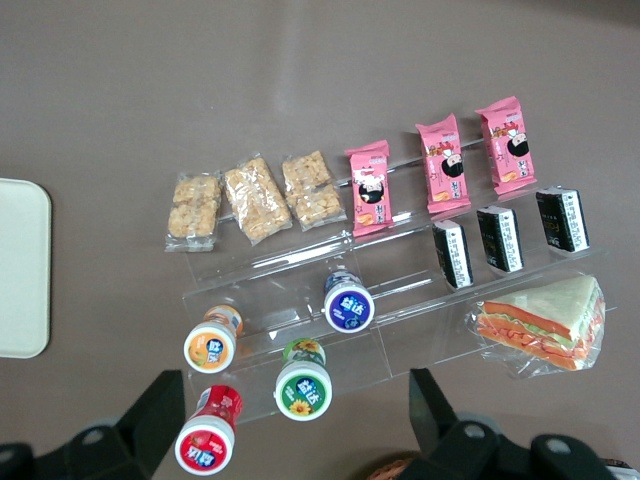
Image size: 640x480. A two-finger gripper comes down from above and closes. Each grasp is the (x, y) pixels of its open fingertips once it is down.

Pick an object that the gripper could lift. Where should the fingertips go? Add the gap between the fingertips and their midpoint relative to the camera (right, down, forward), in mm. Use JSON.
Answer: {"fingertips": [[316, 313], [376, 290]], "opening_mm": 75, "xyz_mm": [26, 72, 454]}

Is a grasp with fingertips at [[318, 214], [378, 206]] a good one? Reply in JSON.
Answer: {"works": false, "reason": "finger_hits_object"}

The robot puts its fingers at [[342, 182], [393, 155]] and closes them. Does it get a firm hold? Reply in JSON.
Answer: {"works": true}

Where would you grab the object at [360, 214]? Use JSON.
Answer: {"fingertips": [[343, 193], [390, 189]]}

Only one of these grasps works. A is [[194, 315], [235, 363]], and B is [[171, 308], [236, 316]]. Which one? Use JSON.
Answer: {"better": "A", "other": "slips"}

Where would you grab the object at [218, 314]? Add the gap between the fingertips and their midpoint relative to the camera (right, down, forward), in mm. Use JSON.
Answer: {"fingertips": [[187, 323], [244, 355]], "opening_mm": 76, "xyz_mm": [-127, 117, 452]}

